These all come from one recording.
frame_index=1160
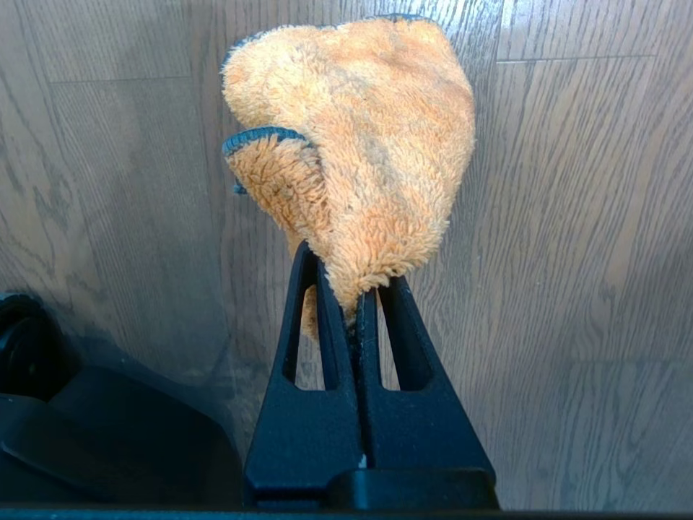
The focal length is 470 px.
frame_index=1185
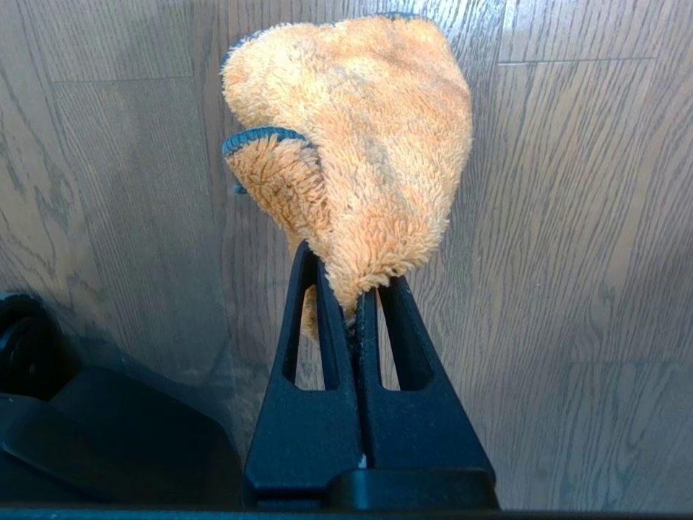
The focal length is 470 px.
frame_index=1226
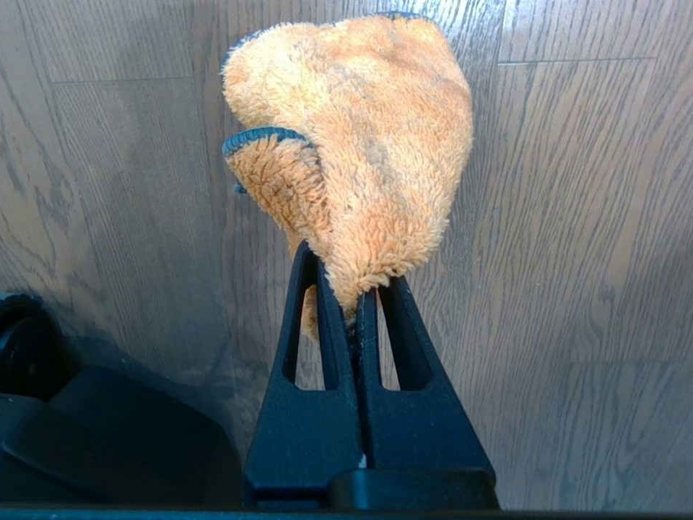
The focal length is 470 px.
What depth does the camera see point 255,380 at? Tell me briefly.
52.5 cm or so.
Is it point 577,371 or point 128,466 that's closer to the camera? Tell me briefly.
Closer: point 128,466
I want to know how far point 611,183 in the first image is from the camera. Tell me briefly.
It's 43.2 cm away.
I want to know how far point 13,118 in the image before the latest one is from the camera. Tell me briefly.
38.2 cm.
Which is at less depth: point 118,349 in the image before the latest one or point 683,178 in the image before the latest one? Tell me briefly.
point 683,178 in the image before the latest one
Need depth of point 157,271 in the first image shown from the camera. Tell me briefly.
The depth is 45.7 cm.
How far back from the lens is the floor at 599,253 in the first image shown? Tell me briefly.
About 46.6 cm.
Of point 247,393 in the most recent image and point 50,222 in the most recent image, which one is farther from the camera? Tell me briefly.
Point 247,393 in the most recent image is further away.
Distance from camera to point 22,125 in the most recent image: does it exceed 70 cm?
Nope
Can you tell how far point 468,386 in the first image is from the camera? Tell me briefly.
Maybe 53.4 cm.
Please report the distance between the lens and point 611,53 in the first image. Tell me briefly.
Maybe 37.9 cm.
